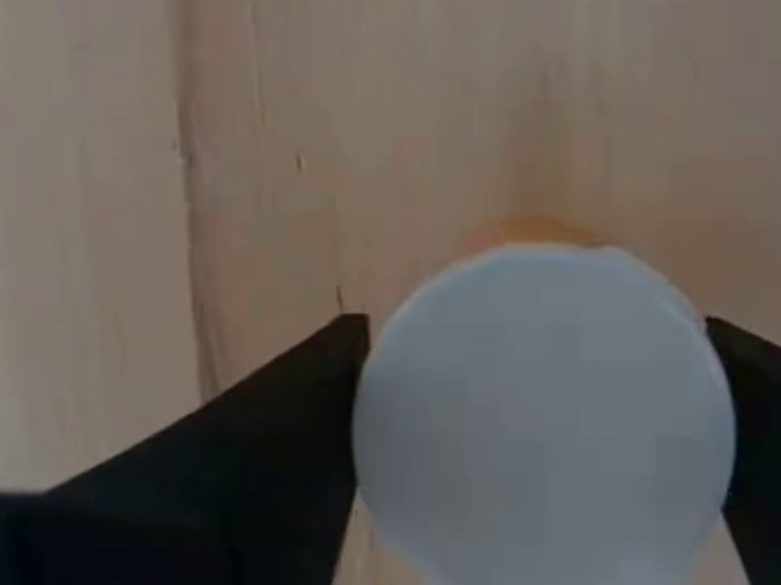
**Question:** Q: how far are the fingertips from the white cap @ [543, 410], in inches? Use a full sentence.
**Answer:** The Euclidean distance from the gripper fingertips to the white cap @ [543, 410] is 0.9 in.

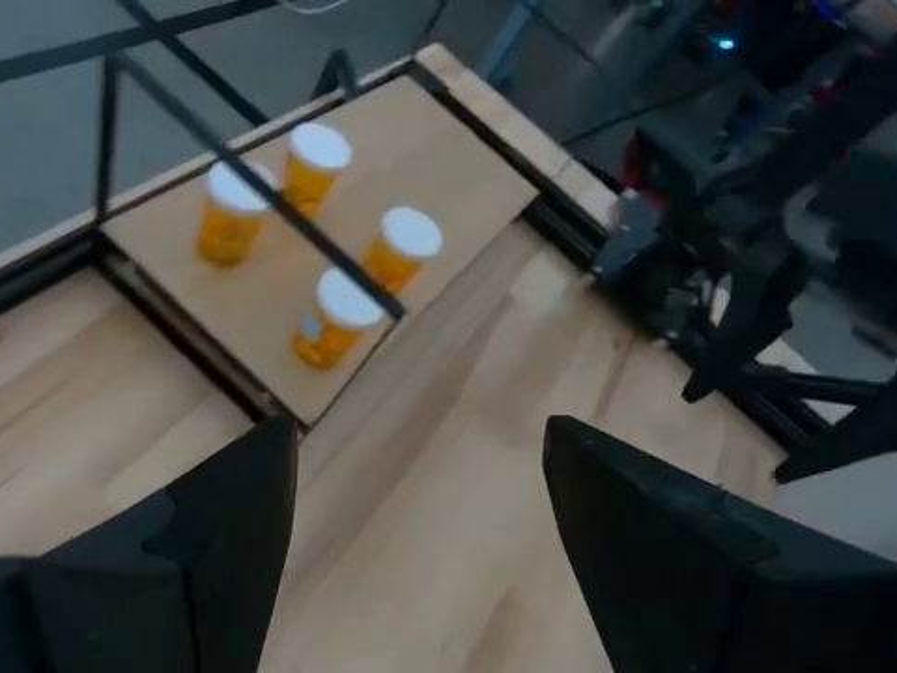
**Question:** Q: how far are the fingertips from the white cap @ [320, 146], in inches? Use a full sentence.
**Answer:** The Euclidean distance from the gripper fingertips to the white cap @ [320, 146] is 14.6 in.

